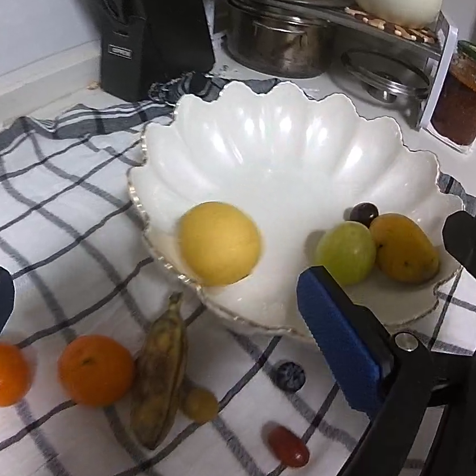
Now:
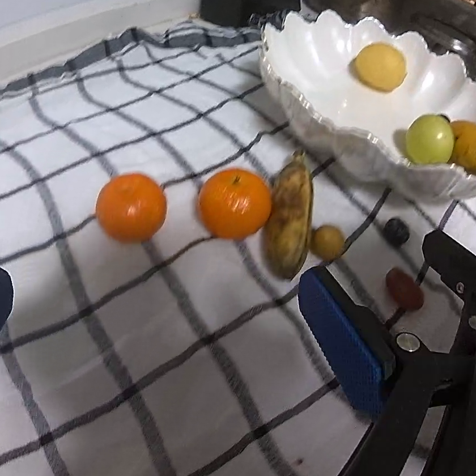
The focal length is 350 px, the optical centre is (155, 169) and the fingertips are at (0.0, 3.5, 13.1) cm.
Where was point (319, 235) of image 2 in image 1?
[189, 400]
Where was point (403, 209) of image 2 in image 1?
[301, 350]
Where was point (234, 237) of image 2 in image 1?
[98, 404]
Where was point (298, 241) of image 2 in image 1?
[158, 418]
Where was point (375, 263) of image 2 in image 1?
[258, 417]
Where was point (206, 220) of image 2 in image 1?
[68, 388]
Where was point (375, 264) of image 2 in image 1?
[259, 418]
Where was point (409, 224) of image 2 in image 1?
[307, 368]
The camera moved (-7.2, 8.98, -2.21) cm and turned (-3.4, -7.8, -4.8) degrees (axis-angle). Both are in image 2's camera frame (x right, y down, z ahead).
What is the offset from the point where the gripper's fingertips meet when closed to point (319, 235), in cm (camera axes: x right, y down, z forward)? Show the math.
Same point in image 1: (189, 400)
Lens distortion: too large to triangulate
Estimated depth ≈ 20.0 cm
Right of the camera ≈ 10.3 cm
Down from the camera ≈ 4.1 cm
From the fingertips = (right, down, depth) - fingertips = (10.3, 4.1, 20.0) - (0.0, 3.5, 13.1) = (10.3, 0.6, 6.9) cm
Would closing now pinch that exact spot? no
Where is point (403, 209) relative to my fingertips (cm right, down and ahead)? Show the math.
Same point in image 1: (301, 350)
Lens distortion: too large to triangulate
Estimated depth ≈ 22.6 cm
Right of the camera ≈ 19.8 cm
Down from the camera ≈ 3.2 cm
From the fingertips = (right, down, depth) - fingertips = (19.8, 3.2, 22.6) - (0.0, 3.5, 13.1) = (19.8, -0.3, 9.5) cm
Would closing now pinch that exact spot? no
